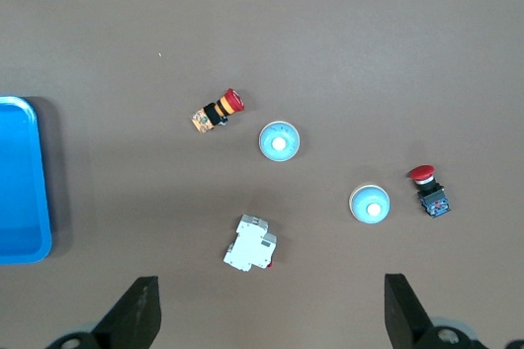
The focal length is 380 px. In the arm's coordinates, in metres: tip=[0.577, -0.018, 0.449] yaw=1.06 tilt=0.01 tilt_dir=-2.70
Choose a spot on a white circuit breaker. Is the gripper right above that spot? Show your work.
White circuit breaker: at (253, 245)
Going straight down, the gripper lands at: (289, 151)
Error right in the picture ≈ -0.058 m
Error up in the picture ≈ -0.146 m
Picture right, in the arm's axes = (cos(yaw), sin(yaw)) = (cos(1.06), sin(1.06)) = (0.489, 0.872)
Picture up, in the arm's axes = (-sin(yaw), cos(yaw)) = (-0.872, 0.489)
Move = error right × picture right + error up × picture up = -0.058 × (0.489, 0.872) + (-0.146) × (-0.872, 0.489) = (0.099, -0.122) m
Target = tip + move = (0.577, -0.018) + (0.099, -0.122) = (0.676, -0.140) m
Length of the move = √(0.099² + (-0.122)²) = 0.157 m
Lined up (within 0.02 m)? 0.157 ≥ 0.02, so no
